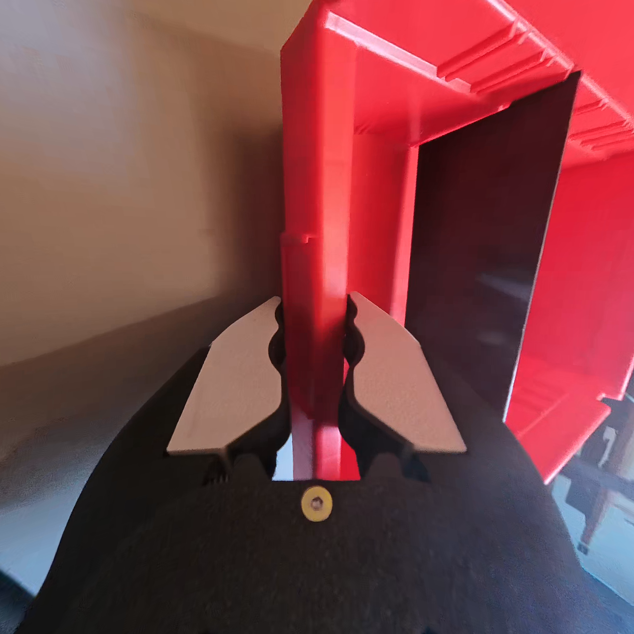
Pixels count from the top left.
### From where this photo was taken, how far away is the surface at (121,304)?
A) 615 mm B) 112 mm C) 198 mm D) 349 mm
B

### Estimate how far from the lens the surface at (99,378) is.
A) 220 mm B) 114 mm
B

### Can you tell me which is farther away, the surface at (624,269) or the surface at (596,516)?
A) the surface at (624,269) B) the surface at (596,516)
B

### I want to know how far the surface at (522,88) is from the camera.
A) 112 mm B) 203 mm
A

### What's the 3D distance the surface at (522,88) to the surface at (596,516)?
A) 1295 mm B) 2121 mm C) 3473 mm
B

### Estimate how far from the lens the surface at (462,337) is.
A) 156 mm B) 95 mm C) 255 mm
A

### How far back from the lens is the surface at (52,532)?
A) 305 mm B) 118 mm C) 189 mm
B

